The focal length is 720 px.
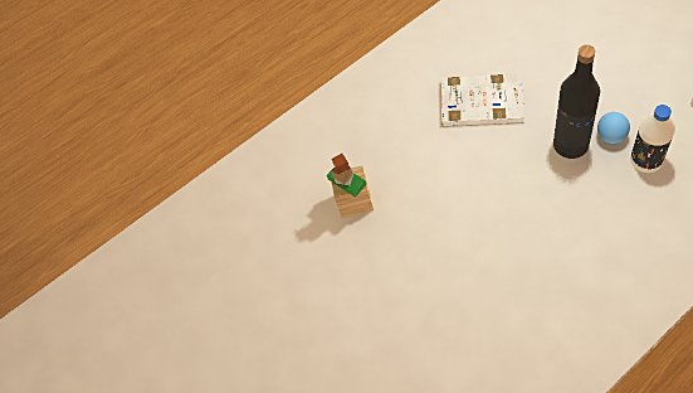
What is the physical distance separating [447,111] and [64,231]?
5.278 ft

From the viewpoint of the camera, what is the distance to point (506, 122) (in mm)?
1568

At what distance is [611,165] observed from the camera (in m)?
1.47

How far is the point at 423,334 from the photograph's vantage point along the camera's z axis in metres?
1.37

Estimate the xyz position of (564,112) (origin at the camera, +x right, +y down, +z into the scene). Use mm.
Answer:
(427, -164, 1384)

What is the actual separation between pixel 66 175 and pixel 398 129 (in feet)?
5.25

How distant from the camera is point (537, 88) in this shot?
160.2 cm

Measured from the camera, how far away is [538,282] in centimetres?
137.8

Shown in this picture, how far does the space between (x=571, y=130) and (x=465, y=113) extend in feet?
0.83

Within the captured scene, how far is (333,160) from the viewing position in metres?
1.38

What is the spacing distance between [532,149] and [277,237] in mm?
576

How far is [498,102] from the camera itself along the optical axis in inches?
62.09

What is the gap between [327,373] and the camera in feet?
4.48

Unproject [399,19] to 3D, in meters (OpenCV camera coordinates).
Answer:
(0.210, -0.702, 2.841)
